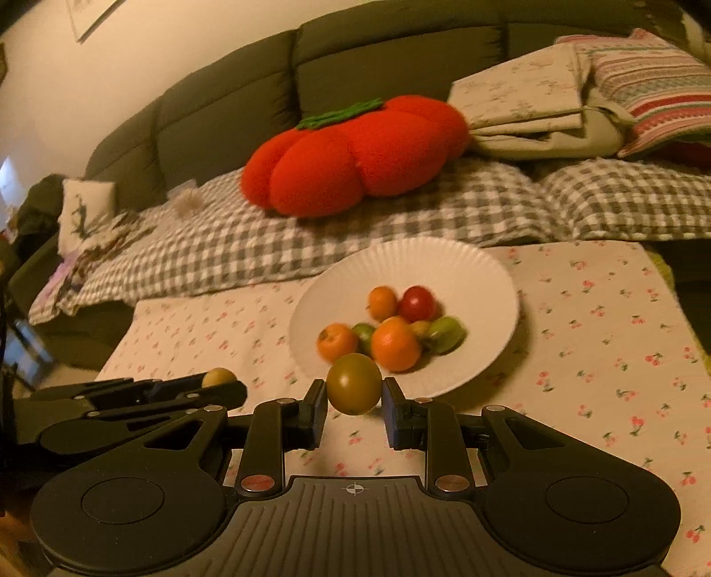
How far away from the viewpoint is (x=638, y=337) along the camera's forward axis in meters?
0.219

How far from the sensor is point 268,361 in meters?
0.344

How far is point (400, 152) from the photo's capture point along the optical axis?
1.192 feet

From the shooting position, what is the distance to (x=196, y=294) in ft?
1.641

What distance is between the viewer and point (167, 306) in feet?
1.660

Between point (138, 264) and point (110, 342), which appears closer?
point (138, 264)

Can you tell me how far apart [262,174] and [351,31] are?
62.3 cm

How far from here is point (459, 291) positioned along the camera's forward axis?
315 millimetres

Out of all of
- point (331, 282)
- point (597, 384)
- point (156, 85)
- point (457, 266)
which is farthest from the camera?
point (156, 85)

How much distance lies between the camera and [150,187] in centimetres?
99.3

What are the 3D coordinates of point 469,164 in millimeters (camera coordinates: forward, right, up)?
(471, 178, 227)

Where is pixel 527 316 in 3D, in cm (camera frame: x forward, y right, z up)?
(28.9, 16.3, -0.9)

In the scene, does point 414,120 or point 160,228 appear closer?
point 414,120

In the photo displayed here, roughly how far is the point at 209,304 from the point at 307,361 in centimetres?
26.6

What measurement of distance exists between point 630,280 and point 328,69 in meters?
0.864

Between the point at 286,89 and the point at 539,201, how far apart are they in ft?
2.547

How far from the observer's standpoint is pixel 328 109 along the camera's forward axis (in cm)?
78.6

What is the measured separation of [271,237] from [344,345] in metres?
0.253

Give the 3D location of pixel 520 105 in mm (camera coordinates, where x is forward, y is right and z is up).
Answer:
(419, 266, 328)

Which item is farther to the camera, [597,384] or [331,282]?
[331,282]

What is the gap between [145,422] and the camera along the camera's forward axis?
11.9cm

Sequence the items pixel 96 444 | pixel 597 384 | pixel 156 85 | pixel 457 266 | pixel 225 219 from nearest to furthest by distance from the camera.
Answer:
pixel 96 444, pixel 597 384, pixel 457 266, pixel 225 219, pixel 156 85

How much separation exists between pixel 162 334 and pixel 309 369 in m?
0.318
